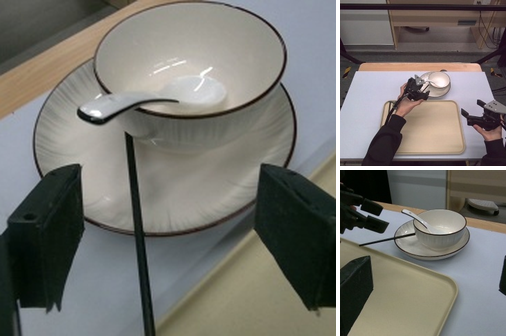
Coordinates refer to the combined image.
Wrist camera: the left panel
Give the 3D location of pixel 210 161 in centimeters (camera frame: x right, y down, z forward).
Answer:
(2.9, -0.4, 21.7)

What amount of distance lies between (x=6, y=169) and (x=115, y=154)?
9.2 centimetres

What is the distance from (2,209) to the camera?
213 millimetres

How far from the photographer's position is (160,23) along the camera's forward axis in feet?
0.714

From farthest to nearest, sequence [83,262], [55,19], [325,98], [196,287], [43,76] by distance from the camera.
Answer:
1. [55,19]
2. [43,76]
3. [325,98]
4. [83,262]
5. [196,287]

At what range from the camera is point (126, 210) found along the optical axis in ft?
0.642

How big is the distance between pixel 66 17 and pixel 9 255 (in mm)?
1669

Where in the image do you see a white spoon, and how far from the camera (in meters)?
[116,101], 0.145 meters

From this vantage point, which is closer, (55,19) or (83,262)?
(83,262)

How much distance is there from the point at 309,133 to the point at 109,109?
164mm

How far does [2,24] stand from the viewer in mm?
1475

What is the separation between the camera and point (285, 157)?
187 mm

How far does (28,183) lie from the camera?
22.4 centimetres

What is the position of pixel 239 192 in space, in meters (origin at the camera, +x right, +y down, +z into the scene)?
(0.044, 0.015, 0.195)

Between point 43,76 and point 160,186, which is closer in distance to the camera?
point 160,186

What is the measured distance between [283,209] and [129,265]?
125 millimetres

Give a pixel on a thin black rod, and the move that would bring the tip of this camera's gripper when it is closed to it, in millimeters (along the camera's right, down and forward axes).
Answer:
(136,216), offset (-16, 19, 51)

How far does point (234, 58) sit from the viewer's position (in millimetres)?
218

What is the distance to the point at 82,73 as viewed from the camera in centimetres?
25.0
